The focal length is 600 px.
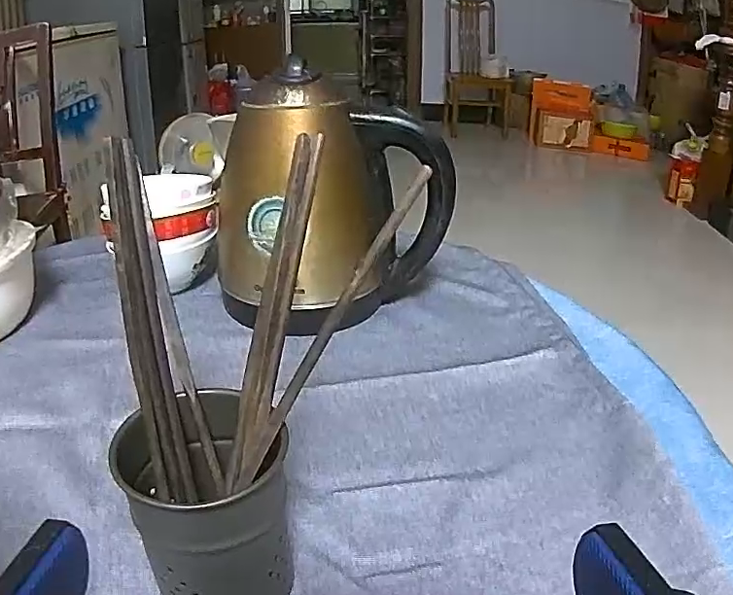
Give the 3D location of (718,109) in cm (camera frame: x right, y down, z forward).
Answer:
(184.2, -101.2, 262.6)

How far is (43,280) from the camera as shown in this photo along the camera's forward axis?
616 millimetres

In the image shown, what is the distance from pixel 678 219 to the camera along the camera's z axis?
274.6 cm

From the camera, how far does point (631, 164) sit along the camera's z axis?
12.146ft

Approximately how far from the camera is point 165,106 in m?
2.930

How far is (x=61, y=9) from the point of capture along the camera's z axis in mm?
2394

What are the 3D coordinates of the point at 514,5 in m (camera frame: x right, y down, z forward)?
(1.162, -2.262, 4.132)

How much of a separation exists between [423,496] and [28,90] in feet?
5.214

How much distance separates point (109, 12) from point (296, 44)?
2.425m

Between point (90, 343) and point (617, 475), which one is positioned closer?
point (617, 475)

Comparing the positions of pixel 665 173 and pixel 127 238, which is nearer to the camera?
pixel 127 238

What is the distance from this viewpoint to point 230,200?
0.501 metres

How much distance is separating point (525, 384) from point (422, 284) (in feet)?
0.606

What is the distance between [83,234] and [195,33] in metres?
2.097

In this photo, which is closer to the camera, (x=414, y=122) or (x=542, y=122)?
(x=414, y=122)

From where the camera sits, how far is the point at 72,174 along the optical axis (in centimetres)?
192.6

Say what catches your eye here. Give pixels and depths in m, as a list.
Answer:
- grey tablecloth [463,472]: 0.372 m
- brass kettle [347,180]: 0.485 m
- dark metal utensil cup [210,521]: 0.222 m

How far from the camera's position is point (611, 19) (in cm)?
416.9
